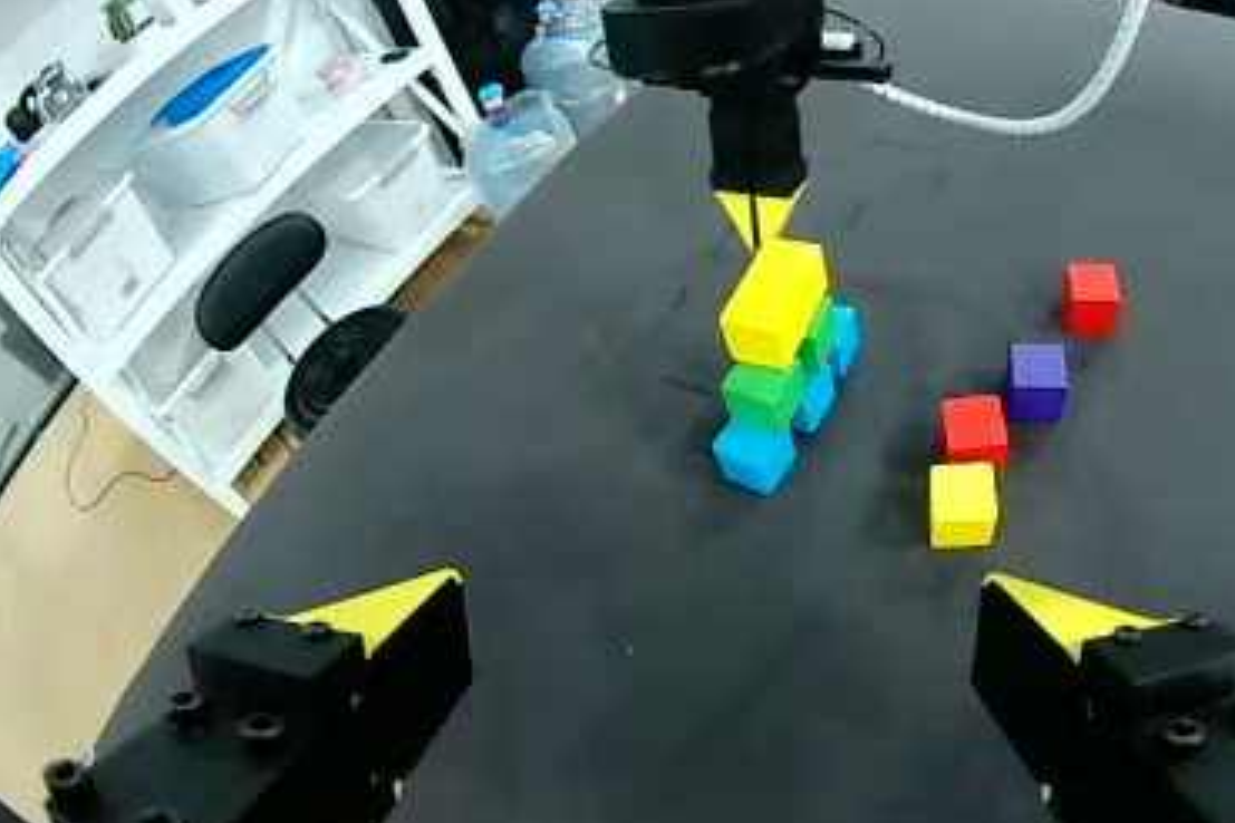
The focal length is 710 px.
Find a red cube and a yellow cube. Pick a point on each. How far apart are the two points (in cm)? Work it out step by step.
Red cube: at (972, 419), depth ≈ 33.2 cm
Yellow cube: at (771, 309), depth ≈ 33.2 cm
Difference in the image plane ≈ 11.4 cm
Depth difference = 33.2 − 33.2 = 0.0 cm
Total distance = √(difference in the image plane² + depth difference²) = √(11.4² + 0.0²) = 11.4 cm
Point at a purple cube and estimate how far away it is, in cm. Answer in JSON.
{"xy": [1039, 386], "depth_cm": 33.3}
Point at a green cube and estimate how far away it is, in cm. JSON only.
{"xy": [764, 396], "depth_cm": 33.6}
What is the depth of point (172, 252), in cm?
120.3
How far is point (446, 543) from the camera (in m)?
0.39
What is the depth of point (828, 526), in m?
0.34
